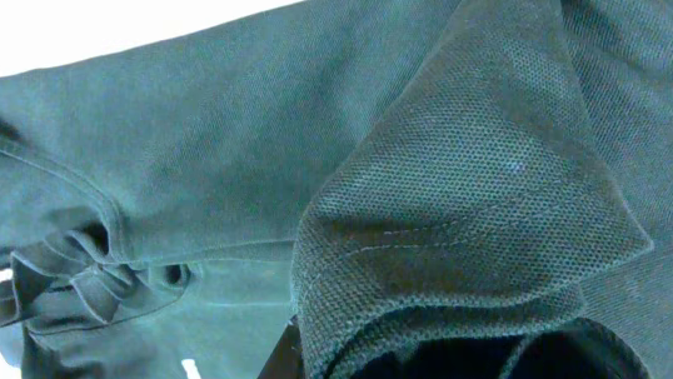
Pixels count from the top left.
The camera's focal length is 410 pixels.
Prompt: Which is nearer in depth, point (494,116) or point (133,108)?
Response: Point (494,116) is closer to the camera.

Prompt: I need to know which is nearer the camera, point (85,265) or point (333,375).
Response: Looks like point (333,375).

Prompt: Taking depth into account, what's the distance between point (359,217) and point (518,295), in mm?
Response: I'd say 35 millimeters.

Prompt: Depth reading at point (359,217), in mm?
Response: 88 millimeters, roughly.

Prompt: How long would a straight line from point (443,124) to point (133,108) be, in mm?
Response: My estimate is 167 millimeters.

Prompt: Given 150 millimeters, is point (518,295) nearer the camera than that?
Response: yes

